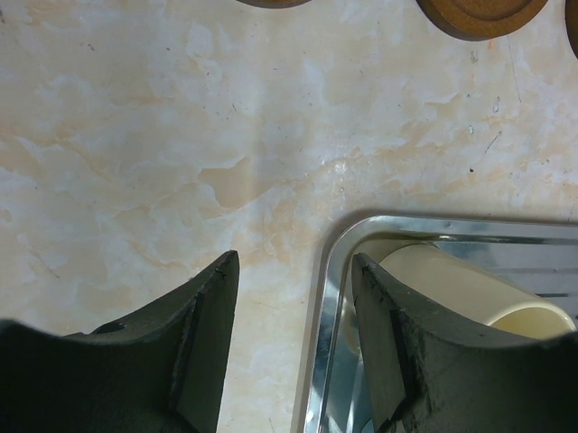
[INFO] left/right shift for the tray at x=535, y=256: 19.6 centimetres right.
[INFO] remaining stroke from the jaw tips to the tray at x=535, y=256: 8.0 centimetres.
